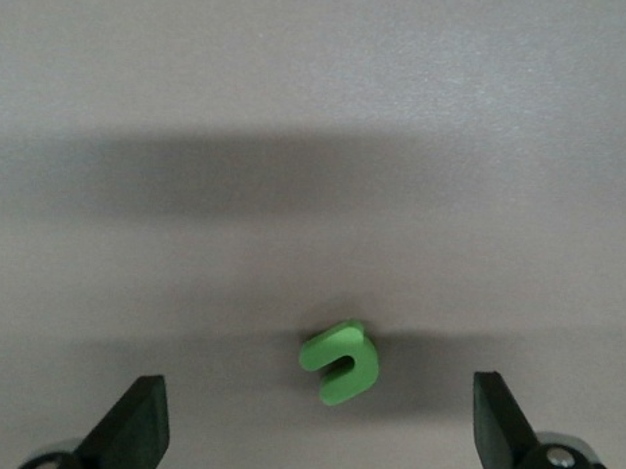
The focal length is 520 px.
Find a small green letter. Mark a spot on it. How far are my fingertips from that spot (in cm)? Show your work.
Where the fingertips would meet: pixel (321, 382), depth ≈ 16.4 cm
Small green letter: pixel (368, 364), depth ≈ 17.7 cm
Ahead = object depth - fingertip depth = 17.7 - 16.4 = 1.3 cm
Right of the fingertips ≈ 1.5 cm
Down from the fingertips ≈ -0.1 cm
Distance = √(ahead² + right² + down²) = √(1.3² + 1.5² + (-0.1)²) = 2.0 cm
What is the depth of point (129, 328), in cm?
18.4
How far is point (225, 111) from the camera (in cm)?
17.3
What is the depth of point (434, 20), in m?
0.169
